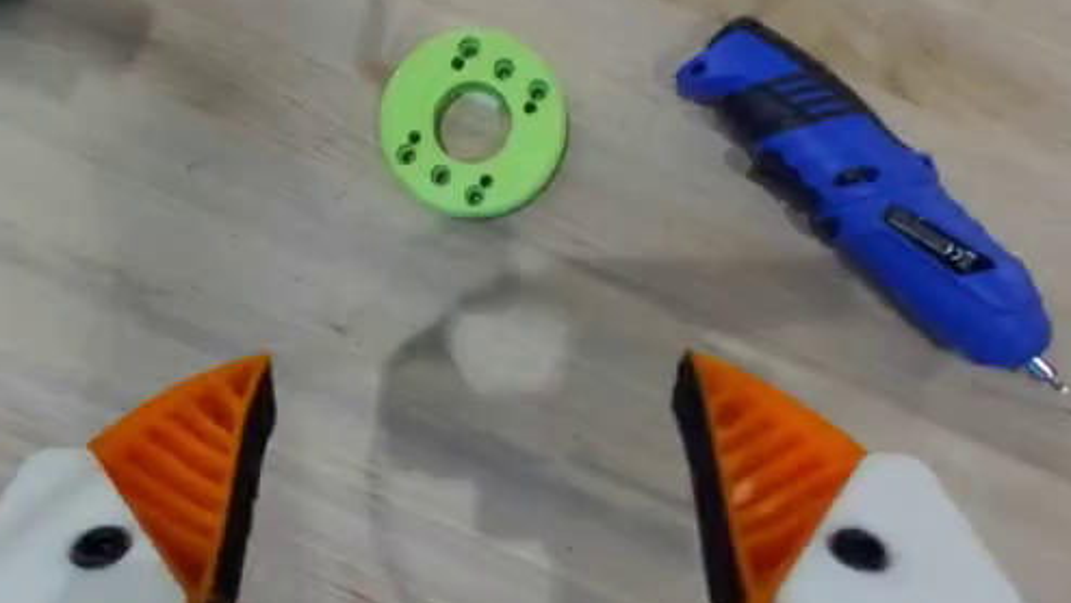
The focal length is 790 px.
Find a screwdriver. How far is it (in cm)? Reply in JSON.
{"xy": [874, 189], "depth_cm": 34.2}
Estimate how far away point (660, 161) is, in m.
0.390
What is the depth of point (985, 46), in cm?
37.8
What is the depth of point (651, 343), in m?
0.396
